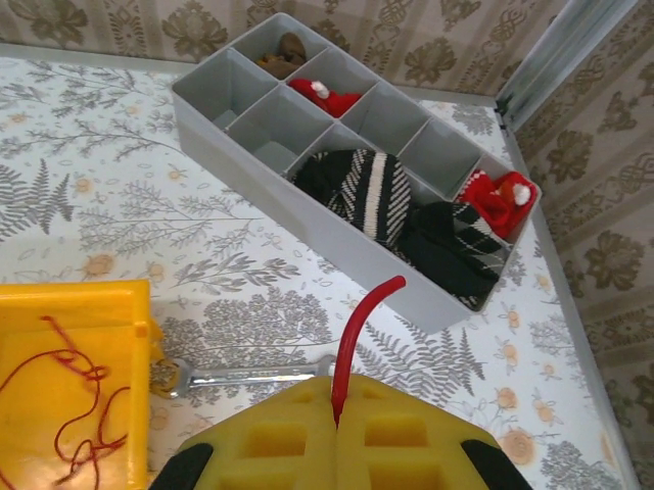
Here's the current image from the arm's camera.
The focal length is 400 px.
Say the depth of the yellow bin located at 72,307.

10.1 inches

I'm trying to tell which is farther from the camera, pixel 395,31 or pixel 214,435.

Pixel 395,31

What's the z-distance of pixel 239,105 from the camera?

15.4 inches

